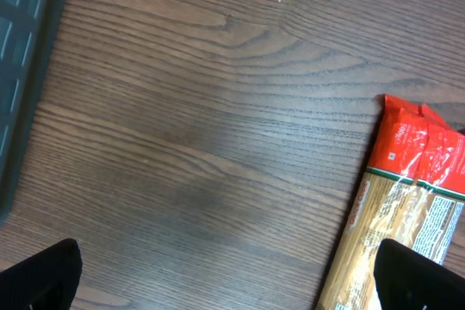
1. How long is a straight line from the fingertips to the long orange-ended spaghetti packet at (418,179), in mm? No need to be exact.
Roughly 205 millimetres.
